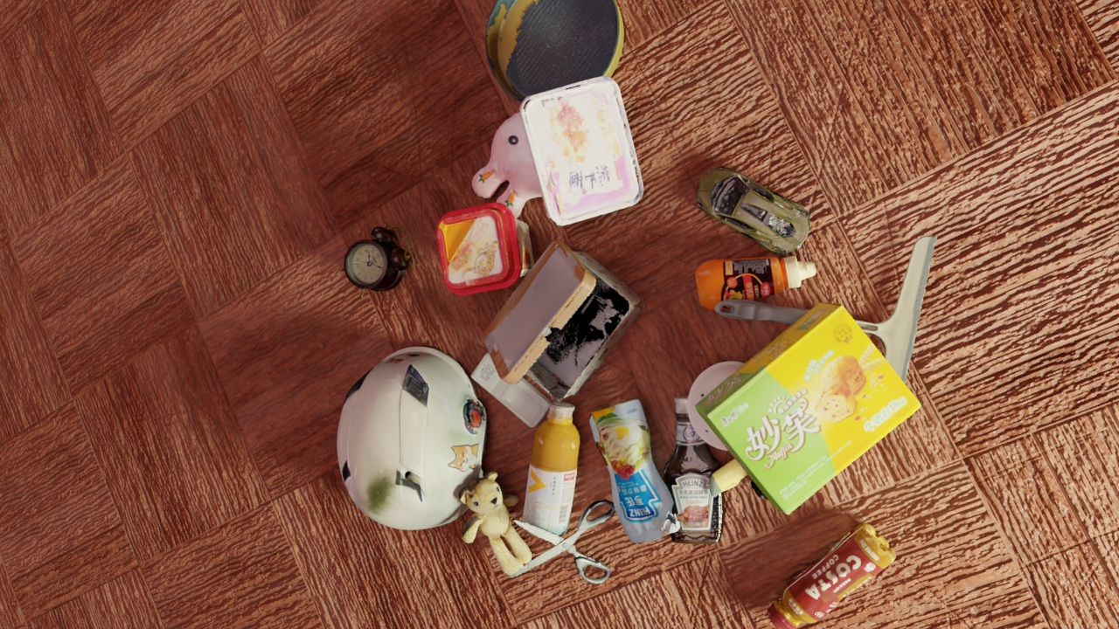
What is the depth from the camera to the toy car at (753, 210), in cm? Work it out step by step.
Opposite edges: (699, 182), (807, 237)
Real size across the view ≈ 15.7 cm
Size in the image = √((807 − 699)² + (237 − 182)²) = 121 px
Focal length ≈ 800 px
Distance from the camera = focal length × real size ÷ size in the image = 800 × 15.7 ÷ 121 = 103.8 cm
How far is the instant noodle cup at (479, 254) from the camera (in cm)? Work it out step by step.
Opposite edges: (438, 249), (532, 249)
Real size across the view ≈ 13.1 cm
Size in the image = 532 − 438 = 94 px
Distance from the camera = focal length × real size ÷ size in the image = 800 × 13.1 ÷ 94 = 111.5 cm
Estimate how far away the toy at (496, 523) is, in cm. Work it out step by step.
Opposite edges: (487, 475), (512, 575)
Real size across the view ≈ 15.0 cm
Size in the image = √((512 − 487)² + (575 − 475)²) = 103 px
Distance from the camera = focal length × real size ÷ size in the image = 800 × 15.0 ÷ 103 = 116.5 cm
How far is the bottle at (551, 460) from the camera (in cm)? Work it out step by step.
Opposite edges: (563, 402), (545, 530)
Real size across the view ≈ 18.3 cm
Size in the image = √((563 − 545)² + (530 − 402)²) = 129 px
Distance from the camera = focal length × real size ÷ size in the image = 800 × 18.3 ÷ 129 = 113.5 cm
